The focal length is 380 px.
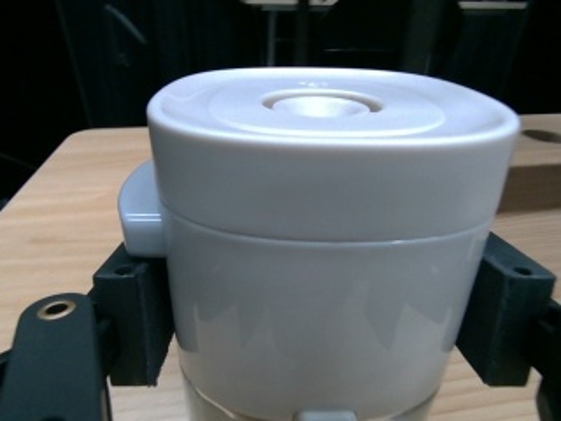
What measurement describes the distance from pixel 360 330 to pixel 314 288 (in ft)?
0.039

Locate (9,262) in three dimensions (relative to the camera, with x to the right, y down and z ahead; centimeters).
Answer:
(-17.3, 3.3, 23.5)

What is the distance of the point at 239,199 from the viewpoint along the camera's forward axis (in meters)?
0.057

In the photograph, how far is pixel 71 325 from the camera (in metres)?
0.062

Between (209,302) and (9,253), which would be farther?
(9,253)

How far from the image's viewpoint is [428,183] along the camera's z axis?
57 millimetres

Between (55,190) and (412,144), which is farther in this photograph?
(55,190)

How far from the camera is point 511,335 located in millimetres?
75

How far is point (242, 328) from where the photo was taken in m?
0.068

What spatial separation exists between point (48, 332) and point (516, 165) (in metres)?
0.436

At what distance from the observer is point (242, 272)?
6.3 cm

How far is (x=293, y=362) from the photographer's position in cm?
6.8

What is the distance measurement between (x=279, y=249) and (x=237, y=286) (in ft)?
0.036

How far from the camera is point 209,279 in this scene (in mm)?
66

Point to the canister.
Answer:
(326,255)

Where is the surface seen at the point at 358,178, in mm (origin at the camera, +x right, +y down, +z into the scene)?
(11, -5, 55)

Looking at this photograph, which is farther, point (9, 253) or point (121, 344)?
point (9, 253)

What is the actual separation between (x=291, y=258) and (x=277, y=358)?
0.068 ft
